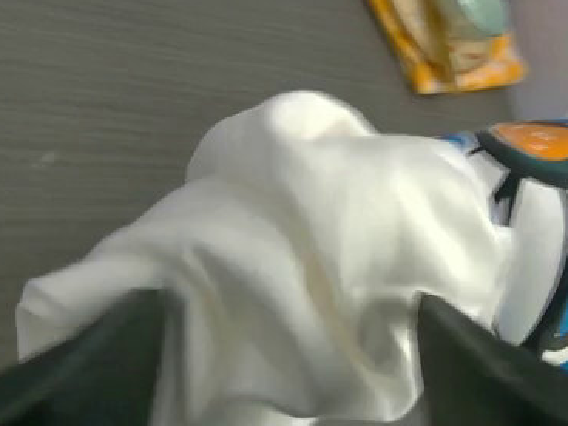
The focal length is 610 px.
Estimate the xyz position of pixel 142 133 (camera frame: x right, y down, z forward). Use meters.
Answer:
(-0.127, -0.071, 0.552)

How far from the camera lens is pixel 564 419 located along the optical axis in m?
0.072

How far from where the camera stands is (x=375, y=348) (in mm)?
154

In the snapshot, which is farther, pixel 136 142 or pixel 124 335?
pixel 136 142

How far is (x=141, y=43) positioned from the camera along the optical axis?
0.584m

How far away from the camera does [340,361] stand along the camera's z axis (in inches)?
5.84

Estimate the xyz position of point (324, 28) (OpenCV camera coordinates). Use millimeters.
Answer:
(49, -220, 730)

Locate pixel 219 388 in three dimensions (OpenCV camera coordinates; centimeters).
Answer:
(-1.6, 4.5, 15.5)

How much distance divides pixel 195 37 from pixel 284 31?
120mm

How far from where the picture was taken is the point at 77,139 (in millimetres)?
517

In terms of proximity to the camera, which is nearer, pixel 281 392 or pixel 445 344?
pixel 445 344

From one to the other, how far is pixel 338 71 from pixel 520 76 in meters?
0.346

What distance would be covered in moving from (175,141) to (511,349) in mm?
493

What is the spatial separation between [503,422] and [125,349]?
0.074 m

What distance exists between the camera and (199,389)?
0.154 metres

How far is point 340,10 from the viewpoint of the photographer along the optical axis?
0.758 metres

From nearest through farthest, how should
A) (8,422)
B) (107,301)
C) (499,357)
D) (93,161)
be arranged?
(8,422) → (499,357) → (107,301) → (93,161)

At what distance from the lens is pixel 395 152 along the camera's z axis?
16.9 centimetres

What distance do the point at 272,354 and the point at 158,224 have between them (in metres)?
0.045

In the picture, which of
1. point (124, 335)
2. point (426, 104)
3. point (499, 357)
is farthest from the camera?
point (426, 104)

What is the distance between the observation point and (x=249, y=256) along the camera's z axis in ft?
0.496

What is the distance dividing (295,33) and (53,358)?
64.7 cm
